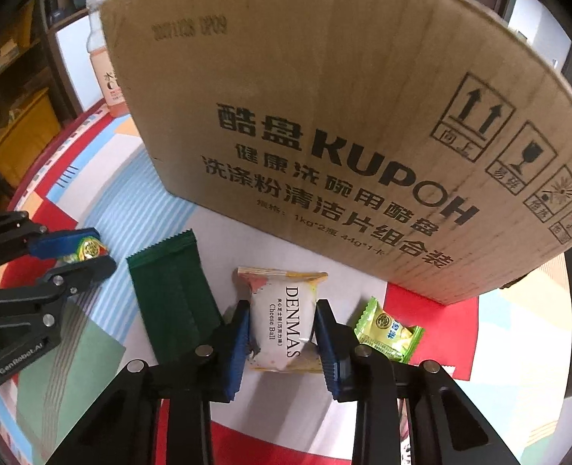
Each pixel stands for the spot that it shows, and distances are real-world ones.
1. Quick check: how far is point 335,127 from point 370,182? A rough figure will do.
1 inch
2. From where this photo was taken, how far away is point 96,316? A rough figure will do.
5 inches
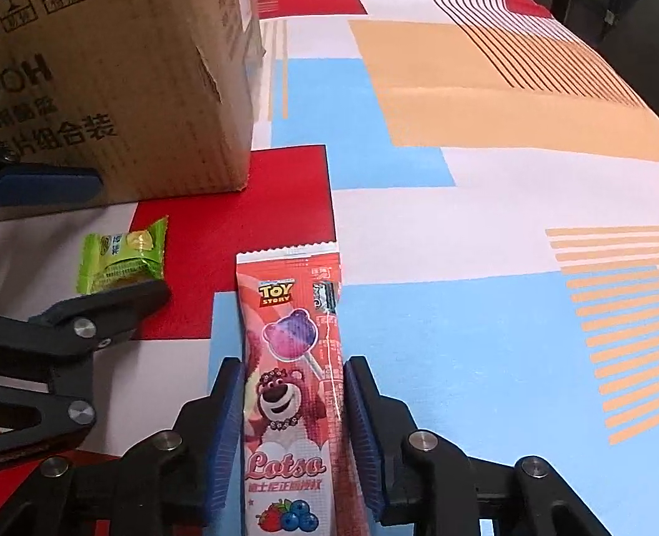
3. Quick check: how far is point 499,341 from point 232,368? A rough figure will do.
4 inches
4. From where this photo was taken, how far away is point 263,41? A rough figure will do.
11 inches
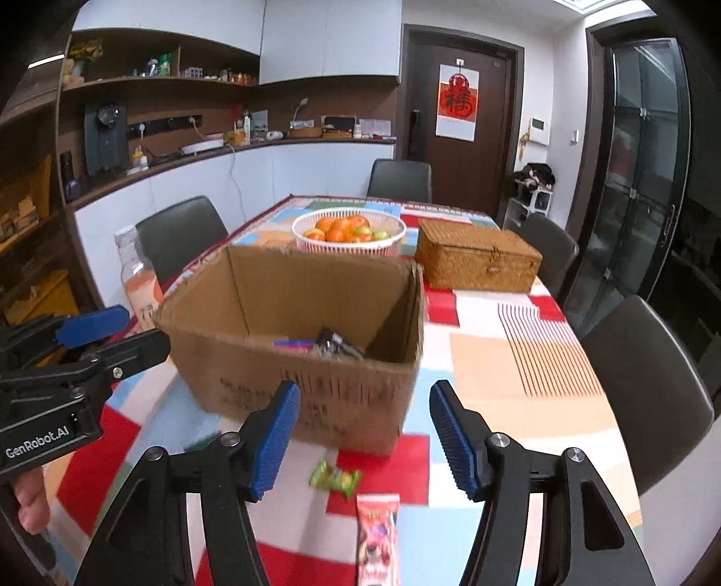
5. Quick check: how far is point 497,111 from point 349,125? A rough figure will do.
50 inches
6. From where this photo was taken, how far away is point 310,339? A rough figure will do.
15 inches
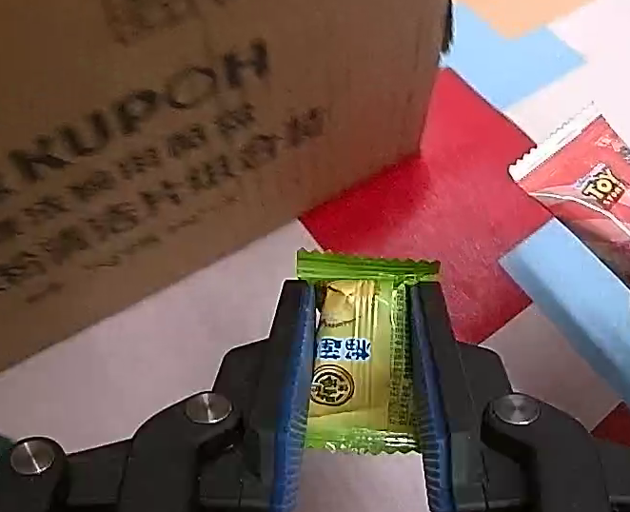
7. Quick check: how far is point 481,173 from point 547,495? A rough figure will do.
6 inches
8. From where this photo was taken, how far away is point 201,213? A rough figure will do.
7 inches
